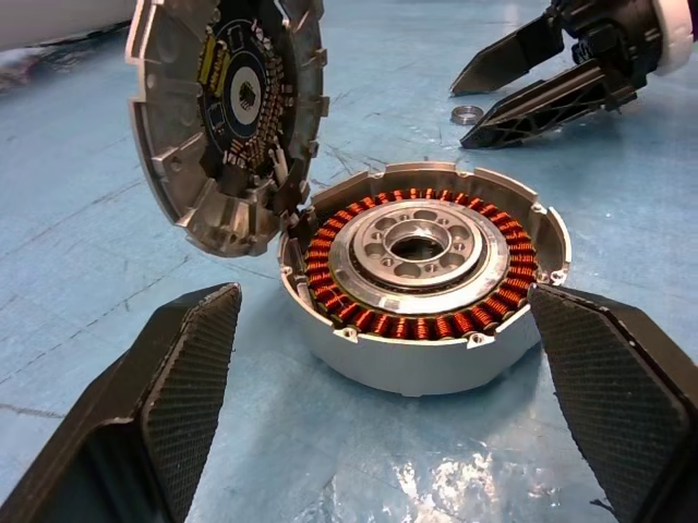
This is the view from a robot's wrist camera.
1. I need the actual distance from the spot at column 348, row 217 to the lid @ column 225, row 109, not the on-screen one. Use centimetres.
6.5
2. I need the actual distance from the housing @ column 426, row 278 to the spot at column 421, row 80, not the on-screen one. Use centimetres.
24.3
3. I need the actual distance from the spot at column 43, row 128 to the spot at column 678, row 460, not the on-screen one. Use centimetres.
42.1
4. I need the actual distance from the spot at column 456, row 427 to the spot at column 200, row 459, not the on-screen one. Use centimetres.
7.9
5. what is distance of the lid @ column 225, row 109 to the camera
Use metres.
0.116
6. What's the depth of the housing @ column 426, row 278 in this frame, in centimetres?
13.3
